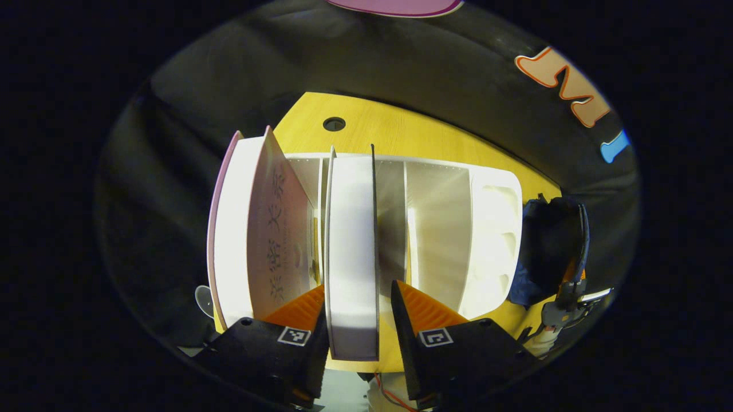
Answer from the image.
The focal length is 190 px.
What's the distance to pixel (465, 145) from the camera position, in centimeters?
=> roughly 41.2 centimeters
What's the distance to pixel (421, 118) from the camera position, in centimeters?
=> roughly 40.9 centimeters
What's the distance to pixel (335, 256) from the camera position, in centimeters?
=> roughly 10.5 centimeters
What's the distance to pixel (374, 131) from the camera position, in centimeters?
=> roughly 37.6 centimeters
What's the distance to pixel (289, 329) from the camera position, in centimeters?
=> roughly 6.3 centimeters
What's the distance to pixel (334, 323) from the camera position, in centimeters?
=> roughly 8.6 centimeters
